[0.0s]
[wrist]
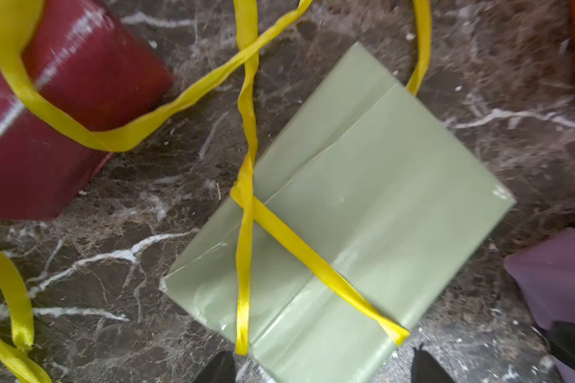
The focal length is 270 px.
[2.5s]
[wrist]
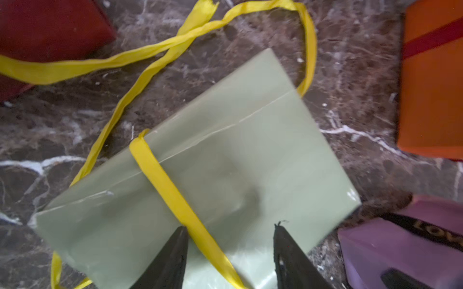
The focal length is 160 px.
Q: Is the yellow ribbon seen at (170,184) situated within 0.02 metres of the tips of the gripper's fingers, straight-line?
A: no
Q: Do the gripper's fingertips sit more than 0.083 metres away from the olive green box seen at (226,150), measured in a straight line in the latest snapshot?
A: no
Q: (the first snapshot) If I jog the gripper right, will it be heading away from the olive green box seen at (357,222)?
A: no
